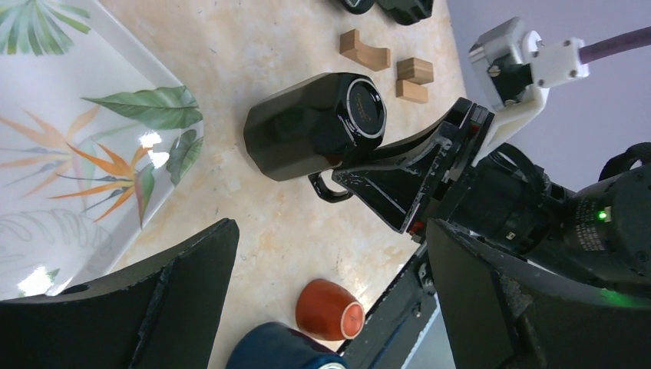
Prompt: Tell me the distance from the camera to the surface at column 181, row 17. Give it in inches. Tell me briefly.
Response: Maybe 10.9 inches.

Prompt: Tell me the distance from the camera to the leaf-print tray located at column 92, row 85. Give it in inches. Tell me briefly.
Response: Maybe 8.9 inches.

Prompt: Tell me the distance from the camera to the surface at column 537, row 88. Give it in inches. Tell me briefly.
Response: Maybe 6.7 inches.

